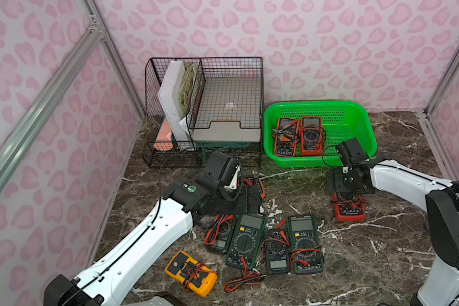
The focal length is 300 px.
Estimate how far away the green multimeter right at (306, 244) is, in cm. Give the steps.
Actual size ≈ 16.7 cm
Edge pixels: (303, 214), (308, 273)
Size in pixels = √((308 - 303)² + (273 - 214)²) = 59 px
Depth = focal length × actual size / size in pixels = 300 × 16.7 / 59 = 84.9 cm
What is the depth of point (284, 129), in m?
1.11
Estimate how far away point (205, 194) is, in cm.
54.6
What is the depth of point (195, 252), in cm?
87.6
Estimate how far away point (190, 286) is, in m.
0.79
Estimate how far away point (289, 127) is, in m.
1.12
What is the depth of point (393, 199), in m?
0.98
